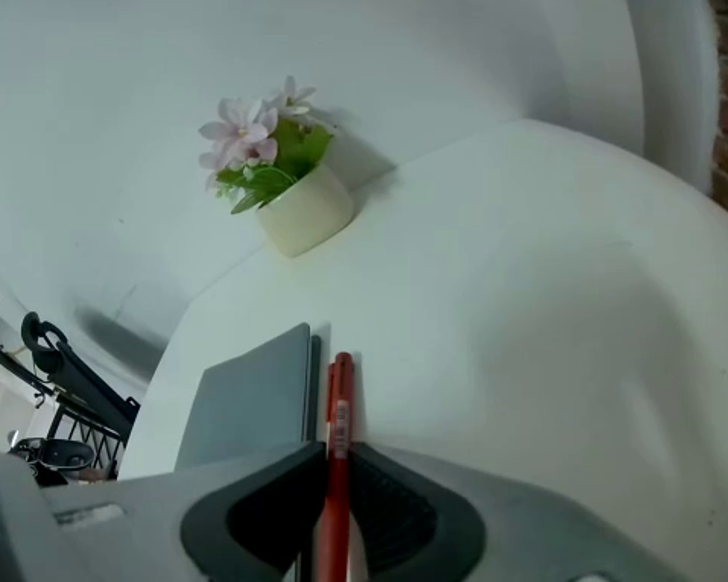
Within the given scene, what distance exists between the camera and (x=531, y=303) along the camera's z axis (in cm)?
11.7

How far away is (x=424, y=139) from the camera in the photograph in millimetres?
347

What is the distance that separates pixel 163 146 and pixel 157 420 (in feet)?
1.534

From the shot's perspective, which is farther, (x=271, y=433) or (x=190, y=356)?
(x=190, y=356)

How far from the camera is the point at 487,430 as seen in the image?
3.37 inches

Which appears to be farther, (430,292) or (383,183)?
(383,183)

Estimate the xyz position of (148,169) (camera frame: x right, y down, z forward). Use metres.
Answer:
(-0.397, -0.252, 0.310)

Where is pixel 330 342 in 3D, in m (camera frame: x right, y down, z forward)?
(-0.025, 0.039, 0.170)

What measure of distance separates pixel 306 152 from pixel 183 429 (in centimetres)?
36.2

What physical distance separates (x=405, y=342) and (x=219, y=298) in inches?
15.20

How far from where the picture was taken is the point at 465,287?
14.6 cm

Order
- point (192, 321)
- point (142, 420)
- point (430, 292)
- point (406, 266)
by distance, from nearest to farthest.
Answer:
point (430, 292) < point (406, 266) < point (142, 420) < point (192, 321)

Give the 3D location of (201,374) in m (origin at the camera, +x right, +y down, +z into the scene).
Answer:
(-0.210, 0.104, 0.240)

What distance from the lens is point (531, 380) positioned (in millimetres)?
91

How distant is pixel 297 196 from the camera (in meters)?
0.264

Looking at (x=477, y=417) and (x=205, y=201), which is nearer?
(x=477, y=417)

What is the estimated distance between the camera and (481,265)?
153 mm

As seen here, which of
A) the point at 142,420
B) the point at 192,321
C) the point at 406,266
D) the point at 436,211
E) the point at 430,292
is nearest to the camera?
the point at 430,292

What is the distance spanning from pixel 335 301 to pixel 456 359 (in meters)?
0.117

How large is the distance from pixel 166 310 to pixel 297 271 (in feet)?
1.876

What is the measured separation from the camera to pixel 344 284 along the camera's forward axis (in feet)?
0.695

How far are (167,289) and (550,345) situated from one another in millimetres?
735

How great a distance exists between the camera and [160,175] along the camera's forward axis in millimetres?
324
